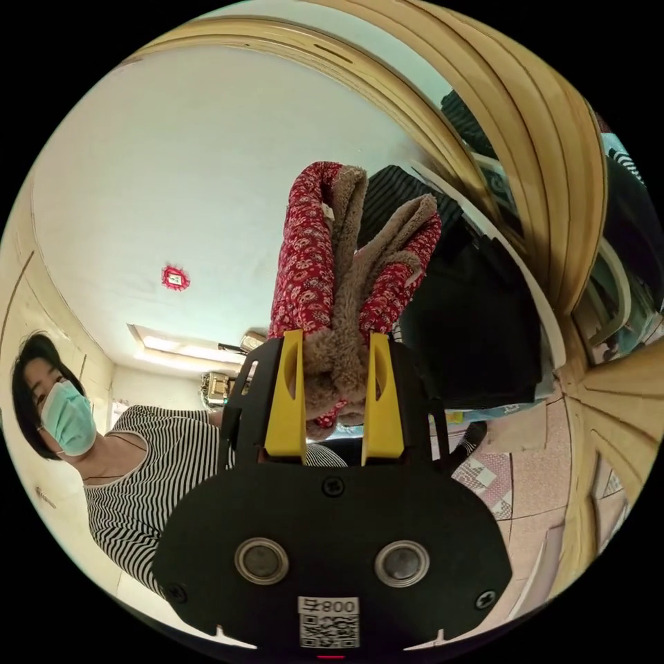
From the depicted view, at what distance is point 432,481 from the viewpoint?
0.144 feet

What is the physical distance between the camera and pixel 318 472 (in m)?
0.048

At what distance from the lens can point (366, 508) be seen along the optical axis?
40mm

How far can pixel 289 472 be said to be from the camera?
0.156 feet

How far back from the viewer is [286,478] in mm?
46

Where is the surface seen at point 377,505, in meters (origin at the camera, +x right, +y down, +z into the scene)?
(0.012, 0.046, 0.040)

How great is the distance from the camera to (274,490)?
43 millimetres

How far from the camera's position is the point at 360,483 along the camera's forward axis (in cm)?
4.5

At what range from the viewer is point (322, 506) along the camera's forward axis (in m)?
0.040

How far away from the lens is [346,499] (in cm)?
4.1
